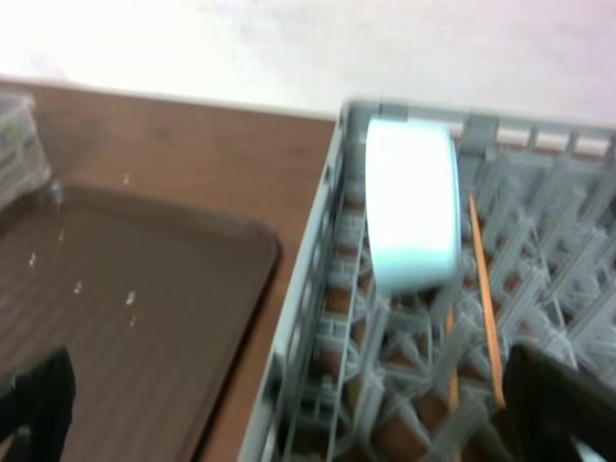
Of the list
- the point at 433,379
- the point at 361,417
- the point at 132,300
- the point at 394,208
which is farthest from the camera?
the point at 132,300

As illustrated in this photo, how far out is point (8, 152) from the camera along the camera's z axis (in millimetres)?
422

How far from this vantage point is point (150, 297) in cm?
37.1

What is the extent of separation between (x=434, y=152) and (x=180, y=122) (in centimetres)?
47.0

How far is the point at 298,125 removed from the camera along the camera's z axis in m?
0.617

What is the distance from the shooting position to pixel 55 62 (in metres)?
0.665

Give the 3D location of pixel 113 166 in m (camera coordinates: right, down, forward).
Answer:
(-0.250, -0.083, 0.524)

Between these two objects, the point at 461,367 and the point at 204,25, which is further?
the point at 204,25

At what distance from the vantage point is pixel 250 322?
0.359 metres

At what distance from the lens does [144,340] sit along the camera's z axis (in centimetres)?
33.7

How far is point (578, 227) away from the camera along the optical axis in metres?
0.441

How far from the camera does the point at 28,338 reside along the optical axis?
33.3cm

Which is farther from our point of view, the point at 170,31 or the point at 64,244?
the point at 170,31

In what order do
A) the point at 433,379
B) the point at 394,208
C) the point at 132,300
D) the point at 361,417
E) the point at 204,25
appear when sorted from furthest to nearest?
the point at 204,25 > the point at 132,300 > the point at 433,379 > the point at 361,417 > the point at 394,208

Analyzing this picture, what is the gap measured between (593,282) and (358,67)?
0.384 meters

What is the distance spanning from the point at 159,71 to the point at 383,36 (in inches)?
13.46

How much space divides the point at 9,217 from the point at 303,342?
0.361 m

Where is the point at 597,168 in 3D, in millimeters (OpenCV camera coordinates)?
(301, -65, 441)

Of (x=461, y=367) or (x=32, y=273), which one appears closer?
(x=461, y=367)

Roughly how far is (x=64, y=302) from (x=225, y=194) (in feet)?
0.675

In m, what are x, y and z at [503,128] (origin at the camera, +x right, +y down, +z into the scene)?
(0.214, -0.112, 0.462)

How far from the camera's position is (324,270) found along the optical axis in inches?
14.03

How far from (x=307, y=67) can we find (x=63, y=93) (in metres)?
0.413
